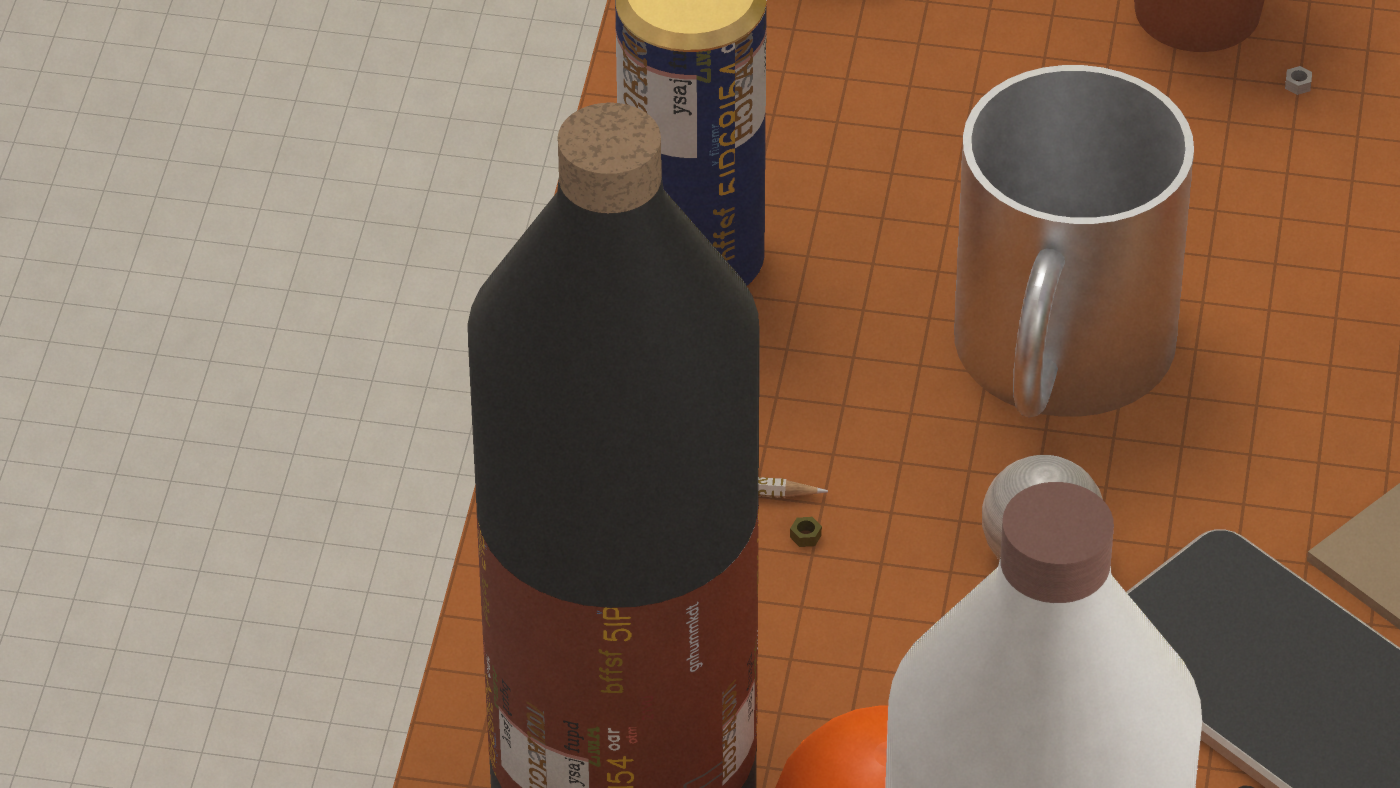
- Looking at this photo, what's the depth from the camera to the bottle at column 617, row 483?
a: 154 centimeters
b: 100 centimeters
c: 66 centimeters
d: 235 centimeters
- a
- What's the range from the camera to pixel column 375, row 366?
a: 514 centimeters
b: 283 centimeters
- b
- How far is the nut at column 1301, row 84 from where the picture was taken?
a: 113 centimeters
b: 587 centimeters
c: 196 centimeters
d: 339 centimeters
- c
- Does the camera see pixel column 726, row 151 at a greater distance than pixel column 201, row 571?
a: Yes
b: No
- b
